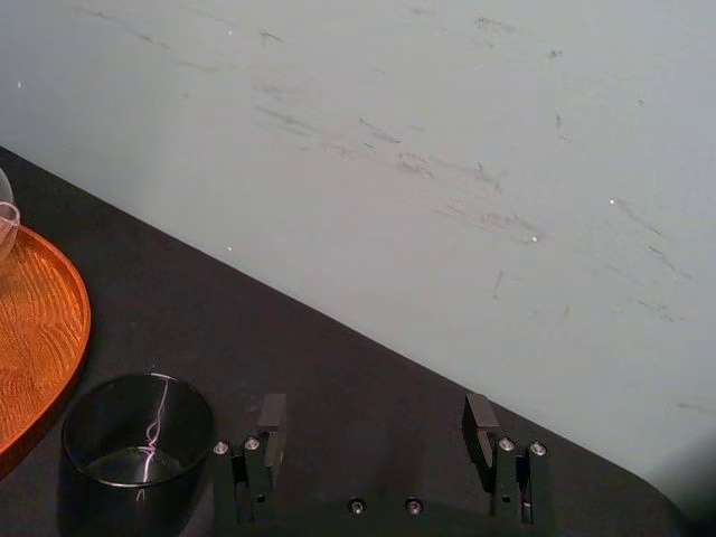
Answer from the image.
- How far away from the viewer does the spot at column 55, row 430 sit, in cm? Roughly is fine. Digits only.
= 24
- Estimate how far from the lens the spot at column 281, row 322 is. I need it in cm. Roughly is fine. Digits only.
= 40
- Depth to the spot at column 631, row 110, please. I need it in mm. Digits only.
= 311
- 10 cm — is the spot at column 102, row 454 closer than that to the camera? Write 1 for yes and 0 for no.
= 0
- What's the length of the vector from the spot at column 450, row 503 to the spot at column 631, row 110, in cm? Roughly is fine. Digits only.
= 30
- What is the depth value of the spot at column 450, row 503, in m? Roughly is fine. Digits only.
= 0.30
